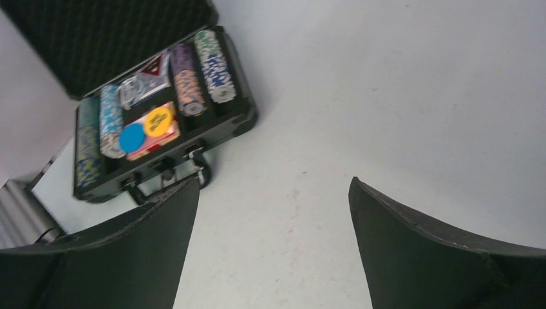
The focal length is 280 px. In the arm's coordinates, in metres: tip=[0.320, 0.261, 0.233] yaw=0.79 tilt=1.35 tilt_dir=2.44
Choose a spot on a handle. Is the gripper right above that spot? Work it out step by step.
Handle: pixel (203, 172)
Going straight down, the gripper lands at: (335, 241)
Offset right in the image ≈ -0.183 m
Offset up in the image ≈ 0.106 m
Image right, in the arm's axes = (cos(yaw), sin(yaw)) = (cos(0.79), sin(0.79)) = (0.704, 0.710)
Image up, in the arm's axes = (-sin(yaw), cos(yaw)) = (-0.710, 0.704)
Move = offset right × image right + offset up × image up = -0.183 × (0.704, 0.710) + 0.106 × (-0.710, 0.704) = (-0.204, -0.055) m
Goal = tip + move = (0.320, 0.261) + (-0.204, -0.055) = (0.116, 0.206) m
Length of the move = √((-0.204)² + (-0.055)²) = 0.211 m
Lined up (within 0.02 m)? 0.211 ≥ 0.02, so no
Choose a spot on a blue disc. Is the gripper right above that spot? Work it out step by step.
Blue disc: pixel (133, 136)
Going straight down, the gripper lands at: (335, 241)
Offset right in the image ≈ -0.289 m
Offset up in the image ≈ 0.164 m
Image right, in the arm's axes = (cos(yaw), sin(yaw)) = (cos(0.79), sin(0.79)) = (0.704, 0.710)
Image up, in the arm's axes = (-sin(yaw), cos(yaw)) = (-0.710, 0.704)
Move = offset right × image right + offset up × image up = -0.289 × (0.704, 0.710) + 0.164 × (-0.710, 0.704) = (-0.320, -0.090) m
Goal = tip + move = (0.320, 0.261) + (-0.320, -0.090) = (0.000, 0.171) m
Length of the move = √((-0.320)² + (-0.090)²) = 0.332 m
Lined up (within 0.02 m)? 0.332 ≥ 0.02, so no
